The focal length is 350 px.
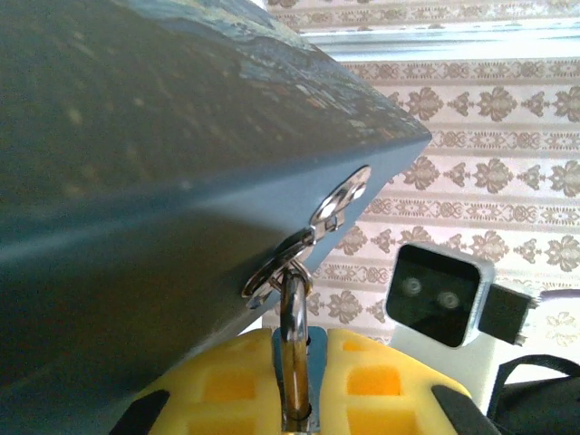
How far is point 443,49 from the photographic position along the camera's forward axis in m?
0.692

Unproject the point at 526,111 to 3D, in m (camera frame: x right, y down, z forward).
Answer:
(0.449, -0.206, 0.673)

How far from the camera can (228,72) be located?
7.0 cm

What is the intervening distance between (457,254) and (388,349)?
10.4 centimetres

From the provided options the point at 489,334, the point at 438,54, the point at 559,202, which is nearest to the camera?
the point at 489,334

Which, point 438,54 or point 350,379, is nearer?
point 350,379

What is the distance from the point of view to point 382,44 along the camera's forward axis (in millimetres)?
705

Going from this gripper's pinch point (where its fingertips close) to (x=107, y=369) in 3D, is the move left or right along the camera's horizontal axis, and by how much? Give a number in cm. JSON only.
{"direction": "left", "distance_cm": 3.2}

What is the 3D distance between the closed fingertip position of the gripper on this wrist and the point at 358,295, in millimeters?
648

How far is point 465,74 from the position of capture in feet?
2.283

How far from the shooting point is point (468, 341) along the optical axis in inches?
6.37

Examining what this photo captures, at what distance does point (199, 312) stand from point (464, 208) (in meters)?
0.713

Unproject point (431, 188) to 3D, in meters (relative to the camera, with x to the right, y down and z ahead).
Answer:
(0.275, -0.058, 0.699)

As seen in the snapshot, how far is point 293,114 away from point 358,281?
675 millimetres

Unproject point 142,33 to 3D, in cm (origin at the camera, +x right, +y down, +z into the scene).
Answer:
(-2.7, -3.3, 6.2)

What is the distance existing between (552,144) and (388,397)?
78.7cm

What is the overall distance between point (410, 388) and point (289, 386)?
22 mm

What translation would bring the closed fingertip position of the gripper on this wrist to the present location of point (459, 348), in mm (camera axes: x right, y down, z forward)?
(79, 29, 77)

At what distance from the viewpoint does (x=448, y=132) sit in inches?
27.45

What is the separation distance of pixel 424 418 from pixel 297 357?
2.4 cm

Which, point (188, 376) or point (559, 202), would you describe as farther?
point (559, 202)

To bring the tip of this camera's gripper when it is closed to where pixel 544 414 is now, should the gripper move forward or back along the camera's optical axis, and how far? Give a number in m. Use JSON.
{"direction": "forward", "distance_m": 0.093}

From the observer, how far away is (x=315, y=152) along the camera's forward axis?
66mm

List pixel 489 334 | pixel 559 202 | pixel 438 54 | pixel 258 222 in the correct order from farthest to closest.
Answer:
pixel 438 54 > pixel 559 202 > pixel 489 334 > pixel 258 222

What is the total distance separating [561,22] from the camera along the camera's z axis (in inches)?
24.63

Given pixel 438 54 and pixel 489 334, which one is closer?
pixel 489 334

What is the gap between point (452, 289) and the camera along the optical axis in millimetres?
163
